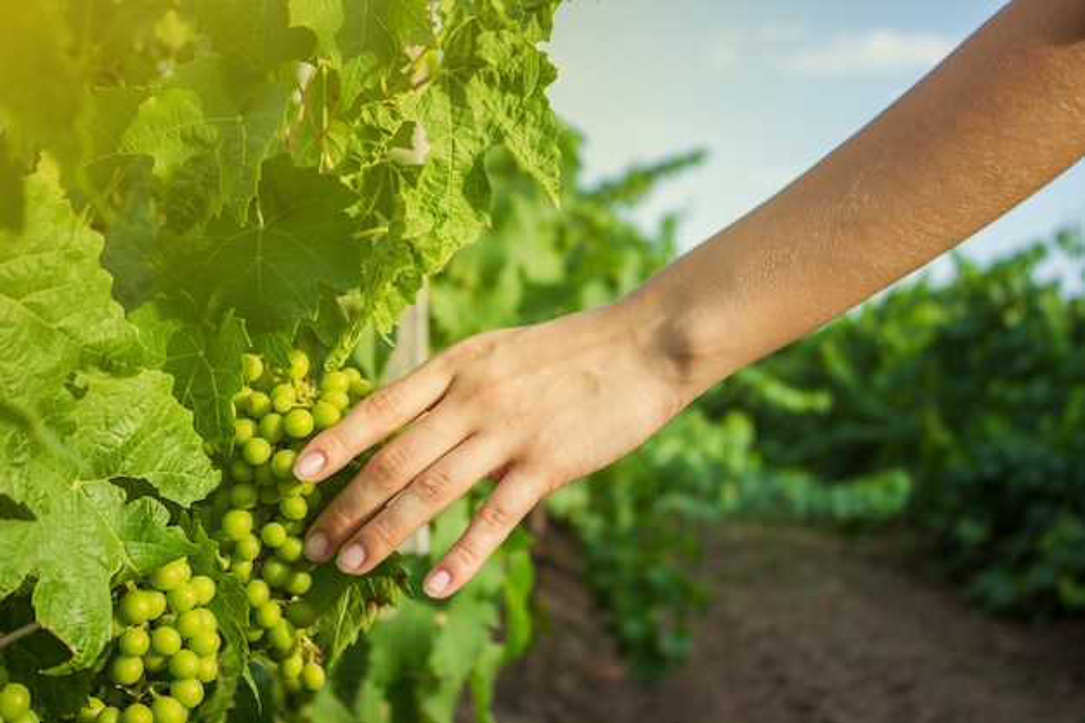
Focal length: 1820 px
> Could you tell me how far apart the green leaf near x=272, y=252 and the bunch of green grapes near x=279, y=505 really are?
A. 3.1 centimetres B. 21.8 centimetres C. 6.0 centimetres D. 11.4 centimetres
D.
> Now find how far point x=399, y=87 is from point x=214, y=255.
A. 28.1 centimetres B. 17.9 centimetres C. 11.4 centimetres
C.
> Range to the green leaf near x=272, y=252?
A. 82.1 centimetres B. 771.6 centimetres C. 173.2 centimetres D. 365.6 centimetres
A.
> I'd like the distance from the camera to the bunch of green grapes near x=279, y=505.
A. 81.3 centimetres B. 134.2 centimetres
A.
> Compute the depth of point x=214, y=255 in camera coordinates.
A. 82.0 centimetres B. 50.1 centimetres C. 30.6 centimetres D. 18.7 centimetres
A.
> What's the as-the-crow-flies distance from point x=527, y=371 to point x=914, y=181?
A. 34.8 centimetres B. 20.3 centimetres
B.
> Report the depth value at point x=527, y=371.
A. 133.4 centimetres B. 84.1 centimetres
B.
